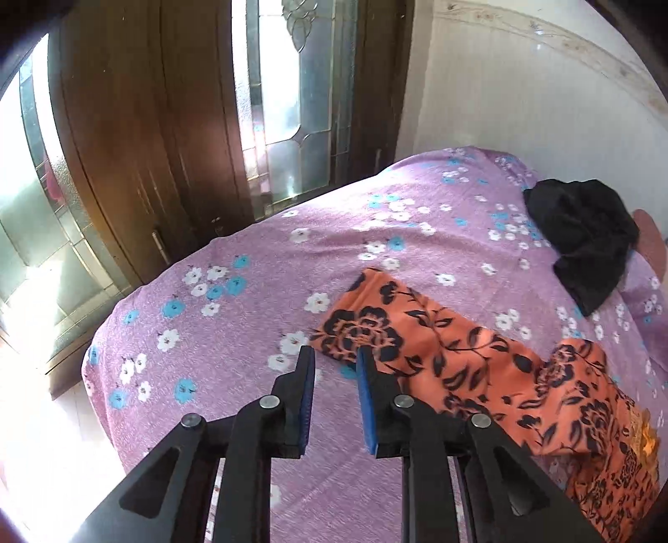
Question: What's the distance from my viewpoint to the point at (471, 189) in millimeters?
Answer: 427 mm.

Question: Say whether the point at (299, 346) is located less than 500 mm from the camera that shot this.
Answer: Yes.

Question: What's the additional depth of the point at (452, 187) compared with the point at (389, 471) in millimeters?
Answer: 267 mm.

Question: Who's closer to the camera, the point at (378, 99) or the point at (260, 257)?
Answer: The point at (260, 257).

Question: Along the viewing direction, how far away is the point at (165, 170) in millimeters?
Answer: 446 mm.

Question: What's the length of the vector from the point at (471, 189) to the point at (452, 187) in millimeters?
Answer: 45 mm.

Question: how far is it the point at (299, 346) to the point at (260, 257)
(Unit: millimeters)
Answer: 123 mm.

